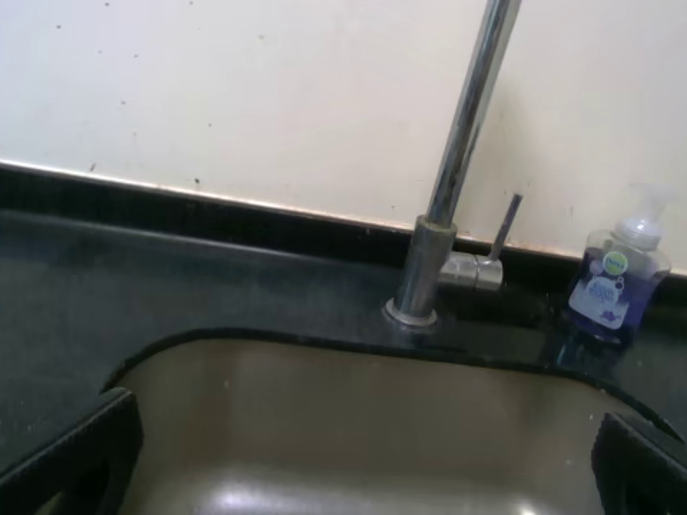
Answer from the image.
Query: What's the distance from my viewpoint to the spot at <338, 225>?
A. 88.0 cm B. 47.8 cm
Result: B
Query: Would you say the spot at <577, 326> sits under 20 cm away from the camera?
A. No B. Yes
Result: A
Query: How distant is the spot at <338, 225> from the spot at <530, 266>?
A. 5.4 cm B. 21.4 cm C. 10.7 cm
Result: B
